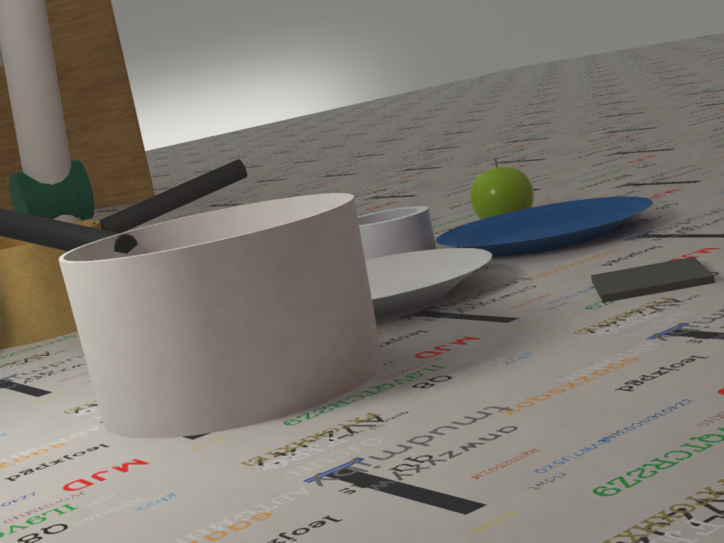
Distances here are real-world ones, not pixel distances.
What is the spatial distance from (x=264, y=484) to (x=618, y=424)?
182mm

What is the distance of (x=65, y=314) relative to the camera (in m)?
1.245

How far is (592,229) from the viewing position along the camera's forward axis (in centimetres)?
114.2

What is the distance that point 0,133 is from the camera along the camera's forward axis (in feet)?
9.523

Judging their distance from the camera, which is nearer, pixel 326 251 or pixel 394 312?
pixel 326 251

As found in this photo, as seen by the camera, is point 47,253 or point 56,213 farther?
point 56,213

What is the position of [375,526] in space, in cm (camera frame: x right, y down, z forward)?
(0.6, 11.3, 56.6)

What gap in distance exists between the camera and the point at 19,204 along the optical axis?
1514 millimetres

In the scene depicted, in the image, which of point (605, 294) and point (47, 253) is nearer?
point (605, 294)

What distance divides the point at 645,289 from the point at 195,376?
33.7cm

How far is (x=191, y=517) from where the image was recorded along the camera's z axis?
628mm

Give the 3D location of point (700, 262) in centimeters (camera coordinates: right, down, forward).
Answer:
(26.2, -0.7, 98.6)

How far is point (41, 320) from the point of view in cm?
123.5

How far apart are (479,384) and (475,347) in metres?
0.095

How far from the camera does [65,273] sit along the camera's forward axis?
0.813 meters

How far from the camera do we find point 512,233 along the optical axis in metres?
1.286

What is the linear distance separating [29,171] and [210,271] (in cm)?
80.1

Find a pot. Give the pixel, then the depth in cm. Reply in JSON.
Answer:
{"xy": [218, 312], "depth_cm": 76.3}
